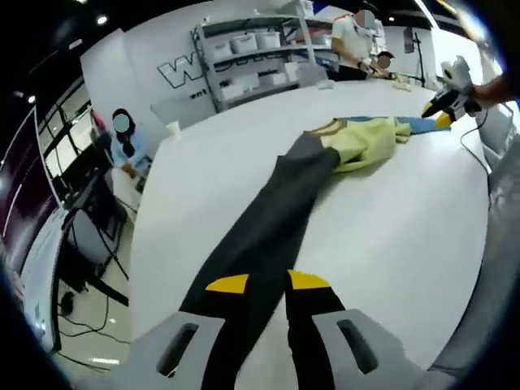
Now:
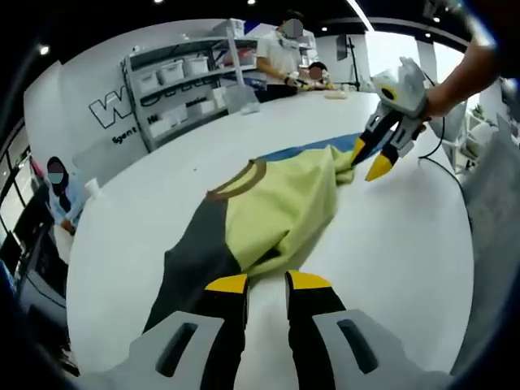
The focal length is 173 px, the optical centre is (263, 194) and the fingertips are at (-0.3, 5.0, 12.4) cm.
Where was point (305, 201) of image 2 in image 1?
[375, 139]
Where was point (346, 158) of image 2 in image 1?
[404, 126]
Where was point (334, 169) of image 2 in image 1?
[395, 131]
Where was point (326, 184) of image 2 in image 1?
[389, 135]
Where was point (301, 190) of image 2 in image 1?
[373, 134]
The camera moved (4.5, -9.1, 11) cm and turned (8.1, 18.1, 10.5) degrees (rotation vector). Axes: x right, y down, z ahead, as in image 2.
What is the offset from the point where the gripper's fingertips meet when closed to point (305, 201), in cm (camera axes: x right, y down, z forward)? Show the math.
Match in image 1: (375, 139)
Lens distortion: too large to triangulate
Depth ≈ 18.2 cm
Right of the camera = (x − centre x) × depth / focal length = (305 − 263) × 18.2 / 173 = 4.4 cm
Down from the camera = (y − centre y) × depth / focal length = (201 − 194) × 18.2 / 173 = 0.7 cm
Offset = (right, down, depth) − fingertips = (4.4, 0.7, 18.2) − (-0.3, 5.0, 12.4) = (4.7, -4.3, 5.8) cm
Would the fingertips close on that exact spot? no
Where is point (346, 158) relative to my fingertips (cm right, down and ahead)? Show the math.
Match in image 1: (404, 126)
Lens distortion: too large to triangulate
Depth ≈ 27.2 cm
Right of the camera ≈ 14.5 cm
Down from the camera ≈ -6.4 cm
Offset = (right, down, depth) − fingertips = (14.5, -6.4, 27.2) − (-0.3, 5.0, 12.4) = (14.8, -11.4, 14.8) cm
Would the fingertips close on that exact spot? no
